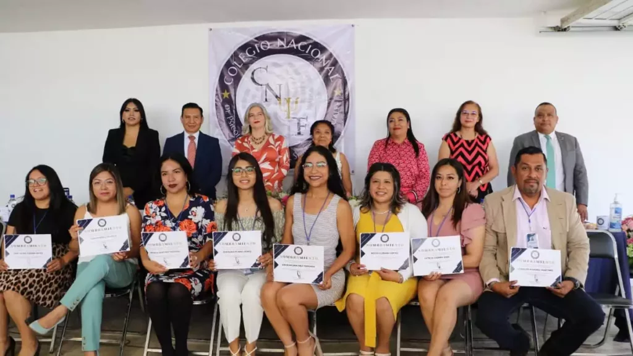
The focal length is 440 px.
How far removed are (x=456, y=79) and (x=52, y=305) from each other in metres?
4.01

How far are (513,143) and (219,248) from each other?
3043 mm

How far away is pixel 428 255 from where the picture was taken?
8.70 feet

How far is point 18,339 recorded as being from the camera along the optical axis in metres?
3.34

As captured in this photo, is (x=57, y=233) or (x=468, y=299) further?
(x=57, y=233)

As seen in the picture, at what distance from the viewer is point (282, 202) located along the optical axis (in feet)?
10.8

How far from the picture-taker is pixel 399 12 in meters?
4.33

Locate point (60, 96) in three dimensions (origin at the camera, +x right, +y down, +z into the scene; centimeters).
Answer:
(-283, -90, 489)

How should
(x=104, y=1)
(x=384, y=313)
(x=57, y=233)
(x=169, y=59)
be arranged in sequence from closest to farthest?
(x=384, y=313)
(x=57, y=233)
(x=104, y=1)
(x=169, y=59)

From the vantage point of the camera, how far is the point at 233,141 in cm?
465

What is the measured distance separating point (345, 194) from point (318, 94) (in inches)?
70.7

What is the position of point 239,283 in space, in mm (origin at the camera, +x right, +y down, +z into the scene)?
(-484, 667, 2775)

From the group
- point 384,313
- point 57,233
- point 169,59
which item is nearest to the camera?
point 384,313

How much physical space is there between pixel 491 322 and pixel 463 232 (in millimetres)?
558

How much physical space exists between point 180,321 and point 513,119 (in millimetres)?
3655

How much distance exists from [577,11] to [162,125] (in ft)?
13.8

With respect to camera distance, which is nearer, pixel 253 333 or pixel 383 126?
pixel 253 333

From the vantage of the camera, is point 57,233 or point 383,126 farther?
point 383,126

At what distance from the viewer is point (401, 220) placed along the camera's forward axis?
283 cm

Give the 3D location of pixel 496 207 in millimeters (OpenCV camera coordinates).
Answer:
(1161, 190, 2852)

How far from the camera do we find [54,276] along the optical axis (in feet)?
9.97

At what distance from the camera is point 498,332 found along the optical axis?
2.55 meters

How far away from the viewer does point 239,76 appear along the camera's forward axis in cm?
460
